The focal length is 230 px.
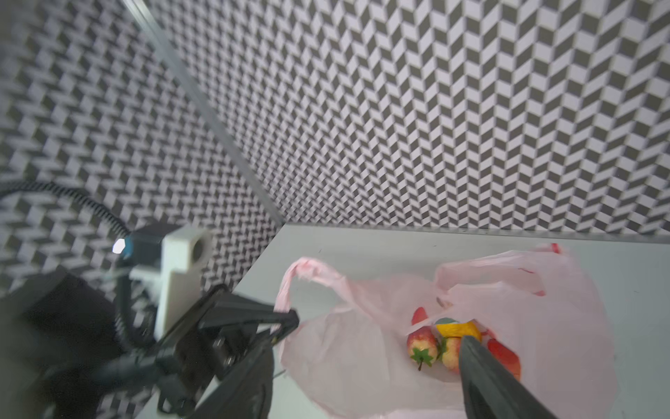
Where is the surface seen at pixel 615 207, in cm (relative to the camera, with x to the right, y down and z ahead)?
(49.1, -1.8, 43.9)

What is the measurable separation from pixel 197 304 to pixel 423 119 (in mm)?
461

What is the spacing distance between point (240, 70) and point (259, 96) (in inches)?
2.51

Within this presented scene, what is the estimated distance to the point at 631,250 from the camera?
43.2cm

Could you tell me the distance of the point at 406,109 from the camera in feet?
1.540

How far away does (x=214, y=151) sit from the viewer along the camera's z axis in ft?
2.470

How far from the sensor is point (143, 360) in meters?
0.178

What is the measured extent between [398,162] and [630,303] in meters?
0.463

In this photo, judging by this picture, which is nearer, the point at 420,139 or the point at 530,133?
the point at 530,133

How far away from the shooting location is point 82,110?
1.605 ft

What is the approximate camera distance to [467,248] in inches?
21.43

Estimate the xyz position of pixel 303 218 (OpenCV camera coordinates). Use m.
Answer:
(-0.177, 0.007, 0.846)

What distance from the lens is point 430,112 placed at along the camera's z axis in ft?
1.496

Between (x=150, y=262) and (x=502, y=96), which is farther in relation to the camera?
(x=502, y=96)

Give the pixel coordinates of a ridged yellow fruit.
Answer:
(458, 328)

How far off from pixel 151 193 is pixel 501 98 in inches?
32.30

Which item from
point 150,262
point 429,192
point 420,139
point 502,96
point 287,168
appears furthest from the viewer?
point 287,168

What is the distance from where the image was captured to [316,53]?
46.7 cm
